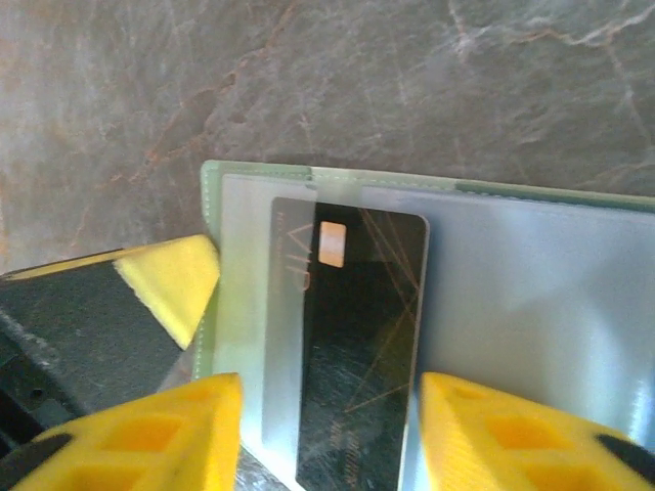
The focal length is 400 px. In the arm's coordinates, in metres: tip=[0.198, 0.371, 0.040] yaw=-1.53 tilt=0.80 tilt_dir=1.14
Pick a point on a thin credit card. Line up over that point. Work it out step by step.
Thin credit card: at (355, 260)
Spot straight below the gripper: (363, 376)
Offset right in the image ≈ -0.004 m
Offset up in the image ≈ 0.029 m
Image right, in the arm's axes = (cos(yaw), sin(yaw)) = (cos(-1.53), sin(-1.53)) = (0.041, -0.999)
Image up, in the arm's axes = (-sin(yaw), cos(yaw)) = (0.999, 0.041)
Move = offset right × image right + offset up × image up = -0.004 × (0.041, -0.999) + 0.029 × (0.999, 0.041) = (0.029, 0.005) m
New position = tip + move = (0.198, 0.371) + (0.029, 0.005) = (0.227, 0.376) m
Length of the move = √(0.029² + 0.005²) = 0.029 m
Lined up to begin with (within 0.02 m)? 0.029 ≥ 0.02, so no
